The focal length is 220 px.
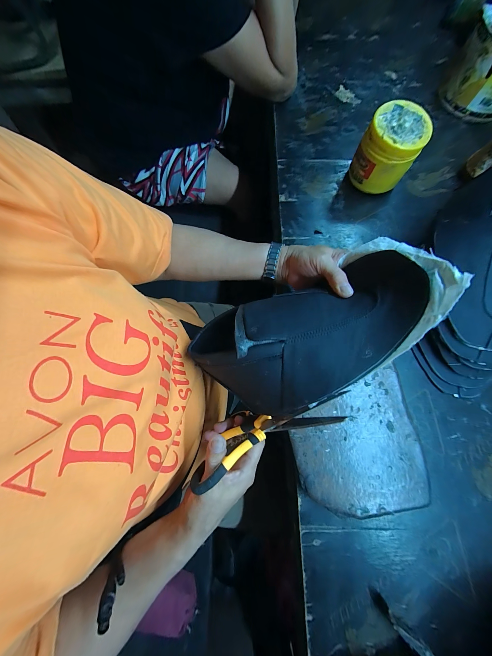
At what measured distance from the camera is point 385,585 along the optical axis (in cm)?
28.0

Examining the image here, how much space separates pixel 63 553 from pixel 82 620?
0.509 feet

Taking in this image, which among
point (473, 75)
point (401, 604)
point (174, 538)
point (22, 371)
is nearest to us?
point (22, 371)

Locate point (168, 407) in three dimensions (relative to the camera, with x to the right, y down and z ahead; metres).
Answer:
(-0.087, 0.089, 0.250)

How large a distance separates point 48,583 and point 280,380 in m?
0.210

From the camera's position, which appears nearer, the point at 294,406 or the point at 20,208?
the point at 20,208

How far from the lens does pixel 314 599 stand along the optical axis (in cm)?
27.7

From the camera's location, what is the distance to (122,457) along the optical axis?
18.9 cm

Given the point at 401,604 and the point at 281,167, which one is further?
the point at 281,167

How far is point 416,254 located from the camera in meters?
0.218

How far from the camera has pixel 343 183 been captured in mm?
430

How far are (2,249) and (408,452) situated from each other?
45.8 cm

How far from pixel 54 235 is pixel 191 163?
573 mm

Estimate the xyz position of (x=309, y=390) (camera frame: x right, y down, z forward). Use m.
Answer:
(0.059, 0.059, 0.208)

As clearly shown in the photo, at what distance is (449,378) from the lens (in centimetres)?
33.5

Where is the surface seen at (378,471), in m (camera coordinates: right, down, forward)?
(0.176, 0.190, 0.296)

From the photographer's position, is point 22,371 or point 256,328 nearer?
point 22,371

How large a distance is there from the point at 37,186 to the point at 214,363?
0.200 metres

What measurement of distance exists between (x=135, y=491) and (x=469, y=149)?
77.9 cm

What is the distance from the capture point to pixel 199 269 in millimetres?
343

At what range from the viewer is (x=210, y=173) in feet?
1.968

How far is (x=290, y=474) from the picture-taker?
0.372 metres

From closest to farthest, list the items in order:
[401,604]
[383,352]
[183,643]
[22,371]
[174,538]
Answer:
[22,371] → [383,352] → [174,538] → [401,604] → [183,643]
